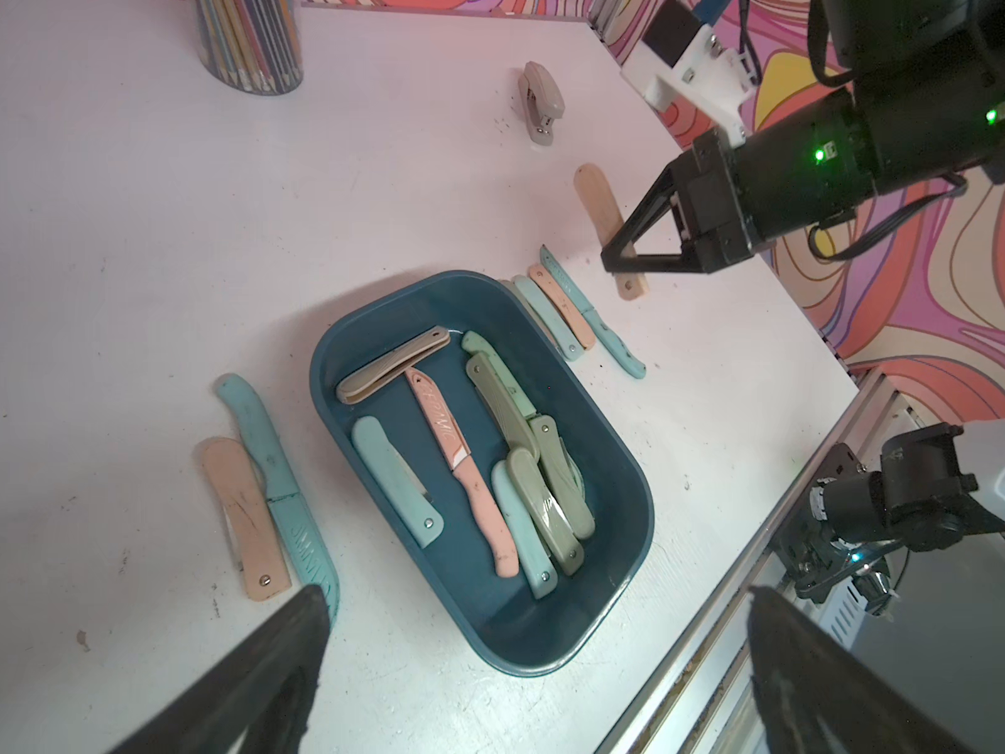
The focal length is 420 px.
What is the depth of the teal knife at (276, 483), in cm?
25.9
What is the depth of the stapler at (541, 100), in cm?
49.0
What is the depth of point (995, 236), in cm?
49.1
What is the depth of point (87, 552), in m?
0.227
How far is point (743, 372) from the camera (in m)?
0.502
